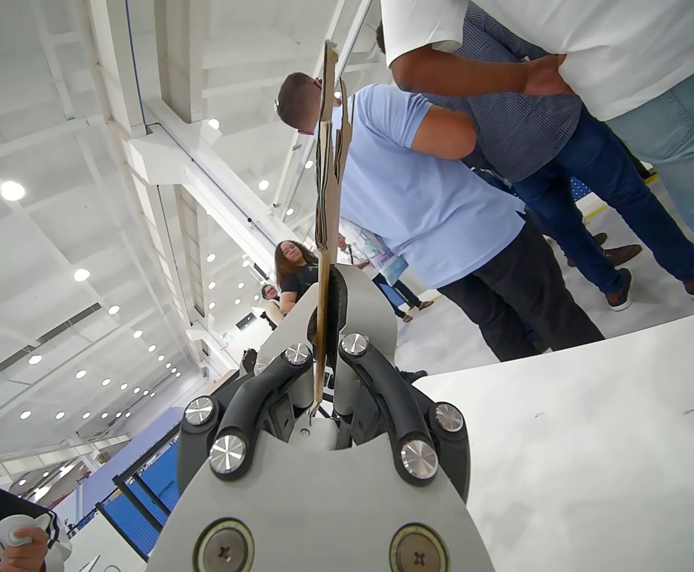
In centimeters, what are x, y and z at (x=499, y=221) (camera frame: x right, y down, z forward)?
(50.0, -16.9, 74.5)

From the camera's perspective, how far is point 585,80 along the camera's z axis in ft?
1.33

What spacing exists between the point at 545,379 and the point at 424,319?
3.01 meters

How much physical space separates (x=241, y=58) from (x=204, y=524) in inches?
165.81

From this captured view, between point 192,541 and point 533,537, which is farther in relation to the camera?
point 533,537

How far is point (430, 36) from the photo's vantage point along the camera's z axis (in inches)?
18.11

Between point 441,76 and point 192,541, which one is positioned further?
point 441,76

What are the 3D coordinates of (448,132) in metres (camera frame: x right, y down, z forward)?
(0.293, -0.367, 0.630)

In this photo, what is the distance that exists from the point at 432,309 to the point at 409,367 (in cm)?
111.8

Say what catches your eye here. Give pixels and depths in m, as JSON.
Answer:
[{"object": "cardboard", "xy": [326, 205], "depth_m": 0.106}]

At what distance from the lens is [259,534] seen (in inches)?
1.81

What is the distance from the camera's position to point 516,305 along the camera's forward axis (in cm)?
83.3

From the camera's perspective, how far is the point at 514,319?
978 millimetres

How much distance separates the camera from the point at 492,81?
538 millimetres

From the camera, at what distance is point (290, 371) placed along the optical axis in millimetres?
80

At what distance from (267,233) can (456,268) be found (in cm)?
236.7

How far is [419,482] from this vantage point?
0.05 meters

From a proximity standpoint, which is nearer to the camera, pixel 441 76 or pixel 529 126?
pixel 441 76
